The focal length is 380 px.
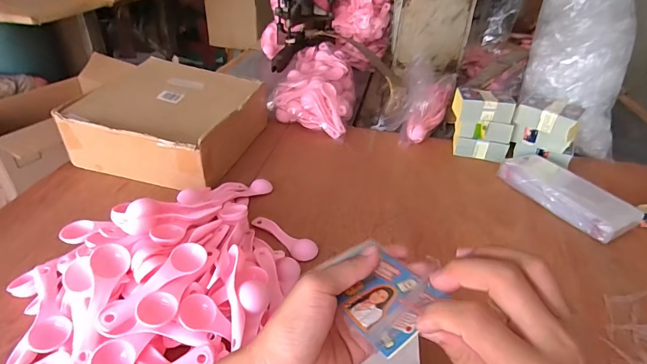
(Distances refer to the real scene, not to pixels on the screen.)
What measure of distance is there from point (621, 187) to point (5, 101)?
2765 millimetres

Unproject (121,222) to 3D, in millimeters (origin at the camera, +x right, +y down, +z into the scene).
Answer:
(-237, 47, 439)

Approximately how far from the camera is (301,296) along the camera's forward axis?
256 millimetres

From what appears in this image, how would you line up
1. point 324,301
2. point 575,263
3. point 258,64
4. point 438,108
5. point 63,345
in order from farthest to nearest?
point 258,64 > point 438,108 > point 575,263 > point 63,345 > point 324,301

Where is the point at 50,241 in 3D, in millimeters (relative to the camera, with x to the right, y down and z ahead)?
(-379, 83, 520)

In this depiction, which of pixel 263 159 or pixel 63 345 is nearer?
pixel 63 345

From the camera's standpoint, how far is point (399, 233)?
0.565 m

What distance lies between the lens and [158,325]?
354mm

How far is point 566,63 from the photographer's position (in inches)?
26.48

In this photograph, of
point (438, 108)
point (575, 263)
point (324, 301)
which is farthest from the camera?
point (438, 108)

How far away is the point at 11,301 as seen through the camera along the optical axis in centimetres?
43.1

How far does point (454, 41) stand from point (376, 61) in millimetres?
243

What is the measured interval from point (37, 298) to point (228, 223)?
223mm

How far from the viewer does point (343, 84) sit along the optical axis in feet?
3.083

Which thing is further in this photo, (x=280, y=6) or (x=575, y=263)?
(x=280, y=6)

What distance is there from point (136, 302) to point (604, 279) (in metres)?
0.591

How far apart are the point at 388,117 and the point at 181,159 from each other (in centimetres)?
45.1

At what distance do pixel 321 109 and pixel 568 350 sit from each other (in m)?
0.669

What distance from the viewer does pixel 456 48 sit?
1.006 m

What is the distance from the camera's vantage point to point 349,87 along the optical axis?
949 mm

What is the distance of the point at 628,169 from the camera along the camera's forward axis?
740 mm

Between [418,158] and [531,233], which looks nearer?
[531,233]

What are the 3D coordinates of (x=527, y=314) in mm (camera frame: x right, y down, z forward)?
(111, 72, 204)
